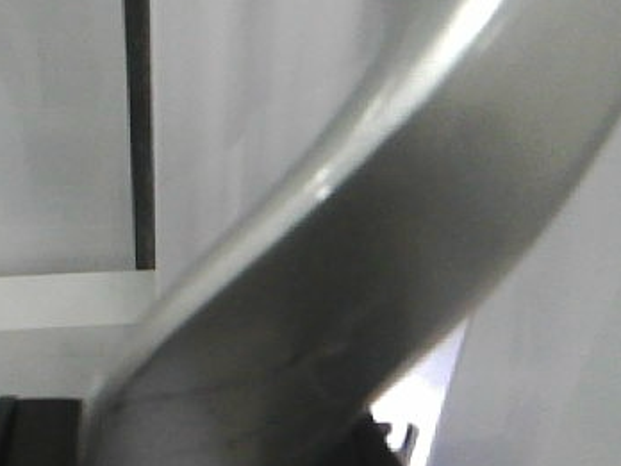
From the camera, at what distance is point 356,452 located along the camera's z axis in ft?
0.307

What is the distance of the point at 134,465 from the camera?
80 millimetres

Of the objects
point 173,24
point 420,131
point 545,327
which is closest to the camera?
point 420,131

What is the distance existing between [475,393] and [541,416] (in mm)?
22

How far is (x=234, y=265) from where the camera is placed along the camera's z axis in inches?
2.69

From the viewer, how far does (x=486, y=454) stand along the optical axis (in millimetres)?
273

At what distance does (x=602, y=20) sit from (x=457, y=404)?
0.210 metres

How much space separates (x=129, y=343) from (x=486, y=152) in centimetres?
3.4

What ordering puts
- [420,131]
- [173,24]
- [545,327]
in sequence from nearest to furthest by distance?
1. [420,131]
2. [173,24]
3. [545,327]

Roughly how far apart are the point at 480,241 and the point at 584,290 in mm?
188

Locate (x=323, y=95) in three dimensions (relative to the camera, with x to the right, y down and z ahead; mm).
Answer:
(3, -33, 213)

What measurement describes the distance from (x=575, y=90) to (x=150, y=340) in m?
0.038

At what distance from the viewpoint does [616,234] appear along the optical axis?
24.0 cm

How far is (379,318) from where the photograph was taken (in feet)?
0.236

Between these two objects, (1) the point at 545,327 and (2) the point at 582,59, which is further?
(1) the point at 545,327

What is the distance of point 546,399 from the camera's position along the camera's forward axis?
266mm

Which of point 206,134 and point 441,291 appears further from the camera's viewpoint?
point 206,134

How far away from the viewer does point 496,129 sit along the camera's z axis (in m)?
0.066

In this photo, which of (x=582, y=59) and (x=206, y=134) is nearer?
(x=582, y=59)

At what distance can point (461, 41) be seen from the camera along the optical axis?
64 millimetres

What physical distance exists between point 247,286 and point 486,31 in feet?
0.083

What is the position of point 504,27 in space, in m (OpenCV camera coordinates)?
(0.013, -0.014, 0.064)

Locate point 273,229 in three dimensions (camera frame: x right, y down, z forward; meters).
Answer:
(-0.003, 0.000, 0.067)
